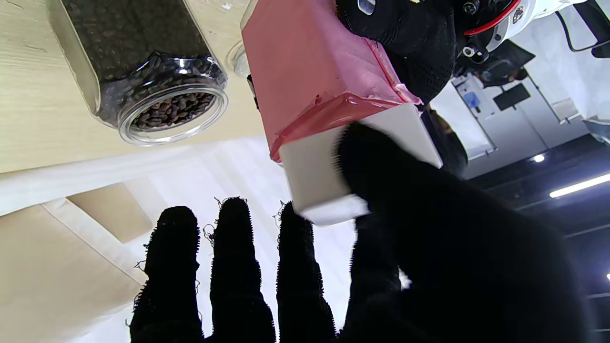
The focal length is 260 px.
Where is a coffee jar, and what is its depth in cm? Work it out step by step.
Location: (151, 76)
Opposite edges: (78, 86), (201, 31)
Size in pixels = sqrt((201 - 78)^2 + (86 - 31)^2) = 135 px
Actual size: about 10.7 cm
Distance from the camera = focal length * actual size / size in pixels = 260 * 10.7 / 135 = 20.6 cm
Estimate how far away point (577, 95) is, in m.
2.044
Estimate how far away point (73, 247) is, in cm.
40.5
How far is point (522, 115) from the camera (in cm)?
344.8
